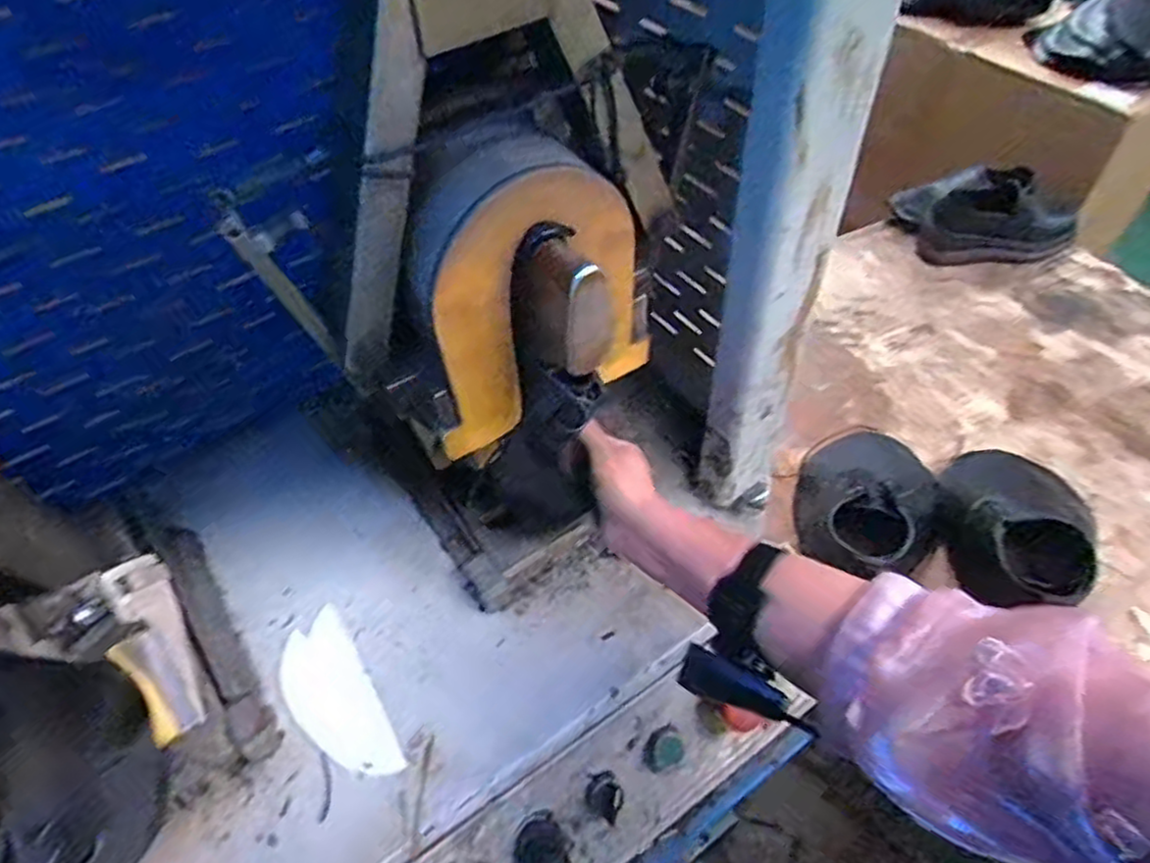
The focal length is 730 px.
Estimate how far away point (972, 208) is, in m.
1.212
